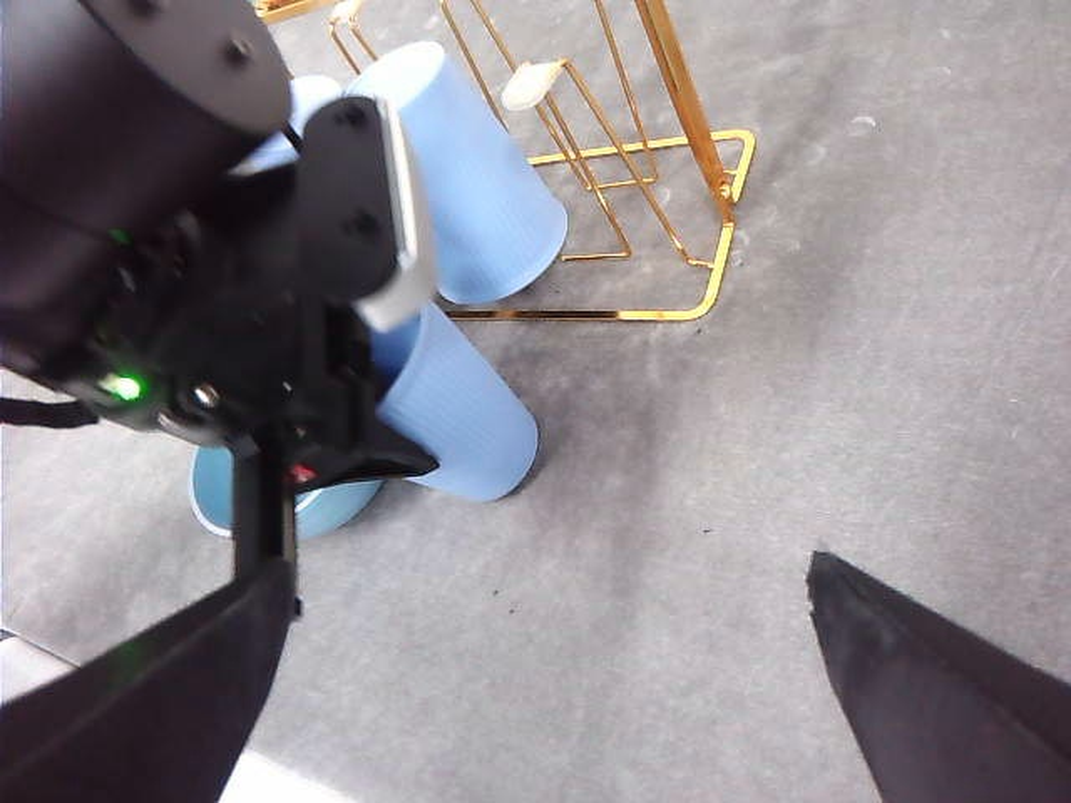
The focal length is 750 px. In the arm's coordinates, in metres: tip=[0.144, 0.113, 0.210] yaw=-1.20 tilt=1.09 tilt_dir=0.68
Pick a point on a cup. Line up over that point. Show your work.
Cup: at (459, 417)
Spot straight below the gripper: (832, 780)
Gap right in the image ≈ -0.102 m
Gap up in the image ≈ 0.128 m
Image right, in the arm's axes = (cos(yaw), sin(yaw)) = (cos(-1.20), sin(-1.20)) = (0.362, -0.932)
Image up, in the arm's axes = (-sin(yaw), cos(yaw)) = (0.932, 0.362)
Move = gap right × image right + gap up × image up = -0.102 × (0.362, -0.932) + 0.128 × (0.932, 0.362) = (0.082, 0.141) m
Target = tip + move = (0.144, 0.113) + (0.082, 0.141) = (0.226, 0.254) m
Length of the move = √(0.082² + 0.141²) = 0.163 m
Already lined up (within 0.02 m)? 0.163 ≥ 0.02, so no
